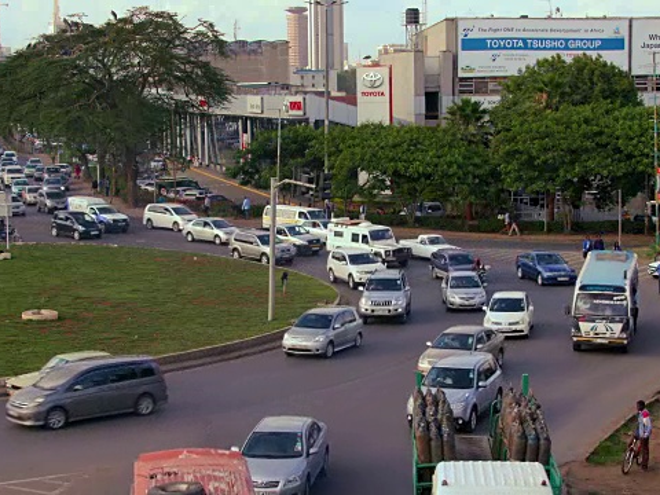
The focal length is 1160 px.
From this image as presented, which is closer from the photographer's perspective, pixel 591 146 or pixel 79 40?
pixel 591 146

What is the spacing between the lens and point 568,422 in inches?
1013

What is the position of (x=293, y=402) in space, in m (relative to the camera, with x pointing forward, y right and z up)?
(27.47, -0.86, -3.65)

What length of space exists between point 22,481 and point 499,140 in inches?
1915

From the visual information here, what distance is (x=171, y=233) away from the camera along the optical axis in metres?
63.8

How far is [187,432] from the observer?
25093 millimetres

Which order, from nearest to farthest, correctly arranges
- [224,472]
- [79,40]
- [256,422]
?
1. [224,472]
2. [256,422]
3. [79,40]

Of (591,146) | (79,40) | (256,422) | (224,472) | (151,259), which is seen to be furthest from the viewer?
(79,40)

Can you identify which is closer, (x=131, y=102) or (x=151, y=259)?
(x=151, y=259)

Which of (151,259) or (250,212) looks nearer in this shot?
(151,259)

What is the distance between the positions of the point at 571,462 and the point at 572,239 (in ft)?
136

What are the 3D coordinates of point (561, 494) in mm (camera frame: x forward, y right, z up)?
(18936, 3770, -4016)

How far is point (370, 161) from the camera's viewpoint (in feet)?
217

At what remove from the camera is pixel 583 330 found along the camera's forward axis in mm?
32904

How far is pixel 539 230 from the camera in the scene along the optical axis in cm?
6569

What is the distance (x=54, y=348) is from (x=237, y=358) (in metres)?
5.17

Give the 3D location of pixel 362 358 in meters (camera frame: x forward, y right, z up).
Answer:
(33.12, 0.92, -3.15)

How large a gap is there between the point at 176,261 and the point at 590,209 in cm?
3455

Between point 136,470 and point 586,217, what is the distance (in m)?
61.4

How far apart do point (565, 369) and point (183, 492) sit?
18308 millimetres

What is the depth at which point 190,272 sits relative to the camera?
160 feet

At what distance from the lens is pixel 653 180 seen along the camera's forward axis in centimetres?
6379

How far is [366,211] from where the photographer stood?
70178mm
